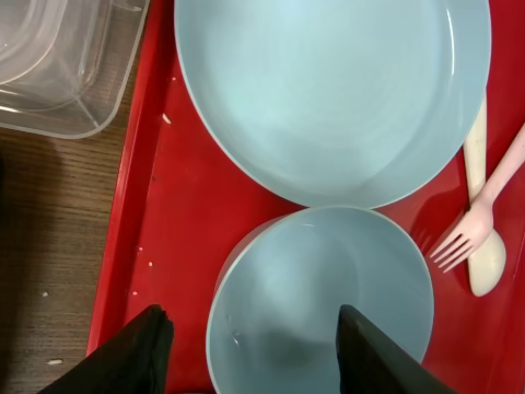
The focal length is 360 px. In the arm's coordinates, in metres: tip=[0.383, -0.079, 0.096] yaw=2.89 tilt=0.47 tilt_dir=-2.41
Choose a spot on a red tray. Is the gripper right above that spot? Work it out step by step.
Red tray: pixel (189, 206)
Where the gripper would land: (201, 246)
Gap right in the image ≈ -0.006 m
Gap up in the image ≈ 0.022 m
Image right, in the arm's axes = (cos(yaw), sin(yaw)) = (cos(2.89), sin(2.89)) = (-0.969, 0.249)
Image up, in the arm's axes = (-sin(yaw), cos(yaw)) = (-0.249, -0.969)
Move = gap right · image right + gap up · image up = -0.006 · (-0.969, 0.249) + 0.022 · (-0.249, -0.969) = (0.000, -0.023) m
Target = tip + move = (0.383, -0.079) + (0.000, -0.023) = (0.383, -0.102) m
Length of the move = √(0.000² + (-0.023)²) = 0.023 m
Lined up (within 0.02 m)? 0.023 ≥ 0.02, so no
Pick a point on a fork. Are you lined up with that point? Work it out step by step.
Fork: pixel (468, 234)
Where the gripper would land: (201, 246)
Gap right in the image ≈ 0.165 m
Gap up in the image ≈ 0.004 m
Image right, in the arm's axes = (cos(yaw), sin(yaw)) = (cos(2.89), sin(2.89)) = (-0.969, 0.249)
Image up, in the arm's axes = (-sin(yaw), cos(yaw)) = (-0.249, -0.969)
Move = gap right · image right + gap up · image up = 0.165 · (-0.969, 0.249) + 0.004 · (-0.249, -0.969) = (-0.161, 0.037) m
Target = tip + move = (0.383, -0.079) + (-0.161, 0.037) = (0.222, -0.042) m
Length of the move = √((-0.161)² + 0.037²) = 0.165 m
Lined up (within 0.02 m)? 0.165 ≥ 0.02, so no
